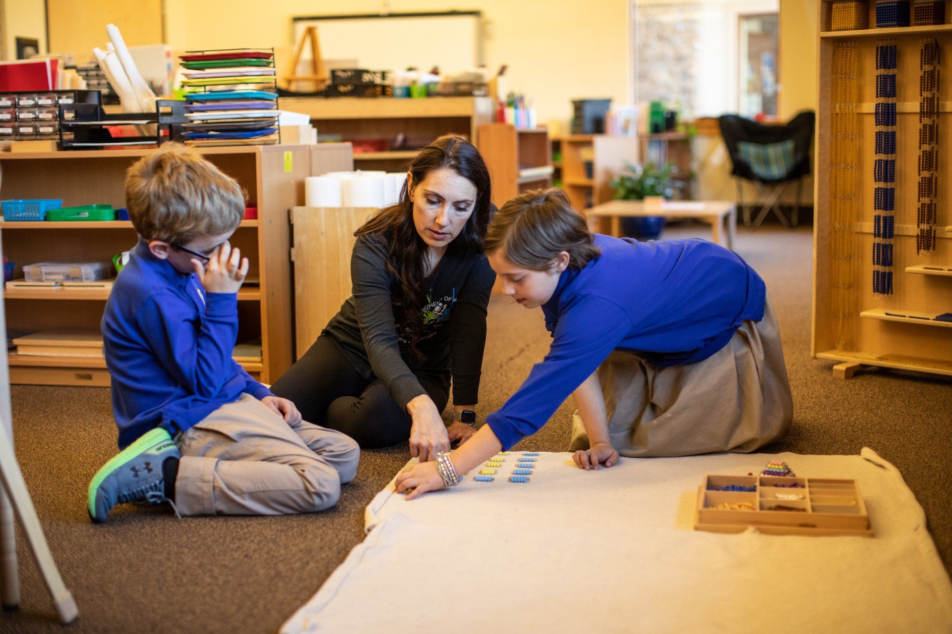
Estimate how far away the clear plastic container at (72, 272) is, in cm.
291.8
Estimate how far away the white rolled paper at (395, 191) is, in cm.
284.2
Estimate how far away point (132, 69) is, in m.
2.869
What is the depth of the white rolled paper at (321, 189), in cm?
274.3
